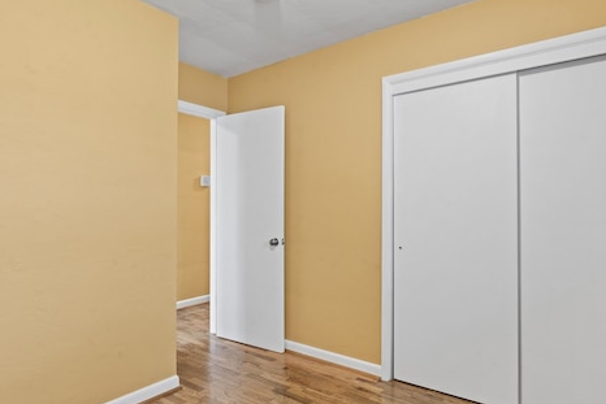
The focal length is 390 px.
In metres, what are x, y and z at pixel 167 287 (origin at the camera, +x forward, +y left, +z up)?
(2.66, 0.92, -0.59)

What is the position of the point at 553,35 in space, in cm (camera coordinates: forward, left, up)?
(218, -144, 95)

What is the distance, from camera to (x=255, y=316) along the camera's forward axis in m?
3.53

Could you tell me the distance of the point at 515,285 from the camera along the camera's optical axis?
7.55ft

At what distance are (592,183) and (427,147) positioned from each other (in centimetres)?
97

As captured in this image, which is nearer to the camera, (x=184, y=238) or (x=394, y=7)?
(x=394, y=7)

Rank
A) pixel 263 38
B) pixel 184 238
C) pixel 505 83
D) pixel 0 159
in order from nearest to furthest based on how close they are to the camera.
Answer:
pixel 0 159
pixel 505 83
pixel 263 38
pixel 184 238

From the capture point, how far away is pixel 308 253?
3.29 m

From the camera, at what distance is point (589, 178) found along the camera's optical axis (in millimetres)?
2088

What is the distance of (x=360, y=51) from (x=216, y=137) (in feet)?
5.42

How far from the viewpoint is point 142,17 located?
2.53 meters

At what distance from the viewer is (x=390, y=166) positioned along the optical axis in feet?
9.16

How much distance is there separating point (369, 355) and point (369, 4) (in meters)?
2.48

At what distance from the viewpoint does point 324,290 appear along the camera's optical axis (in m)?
3.18

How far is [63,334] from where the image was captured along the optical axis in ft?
7.07

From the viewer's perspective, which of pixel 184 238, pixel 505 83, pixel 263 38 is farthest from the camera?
pixel 184 238

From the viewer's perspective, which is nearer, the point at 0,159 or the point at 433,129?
the point at 0,159

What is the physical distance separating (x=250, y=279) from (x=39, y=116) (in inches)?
82.5

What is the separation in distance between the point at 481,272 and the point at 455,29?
1.59 metres

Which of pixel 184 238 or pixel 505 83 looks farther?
pixel 184 238

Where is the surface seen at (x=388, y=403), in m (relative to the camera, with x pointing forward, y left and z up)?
(2.45, -0.55, -1.30)

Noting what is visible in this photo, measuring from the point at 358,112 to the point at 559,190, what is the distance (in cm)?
147

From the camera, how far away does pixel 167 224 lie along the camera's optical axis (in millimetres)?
2663
